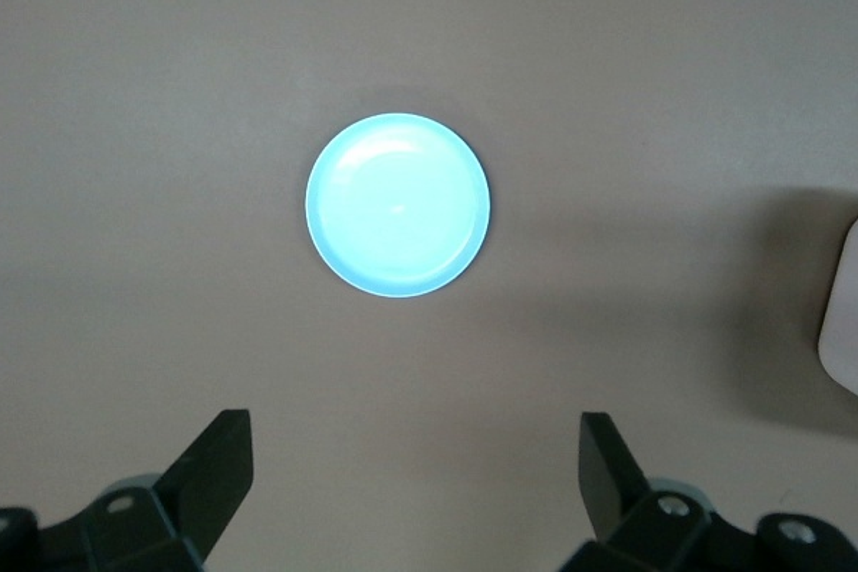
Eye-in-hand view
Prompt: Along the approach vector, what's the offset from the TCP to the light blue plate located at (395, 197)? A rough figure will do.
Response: 0.42 meters

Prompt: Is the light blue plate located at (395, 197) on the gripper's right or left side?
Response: left

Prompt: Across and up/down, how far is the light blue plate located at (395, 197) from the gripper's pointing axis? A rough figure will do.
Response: left by 0.05 meters, then up by 0.06 meters

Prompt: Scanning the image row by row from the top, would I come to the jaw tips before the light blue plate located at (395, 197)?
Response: no

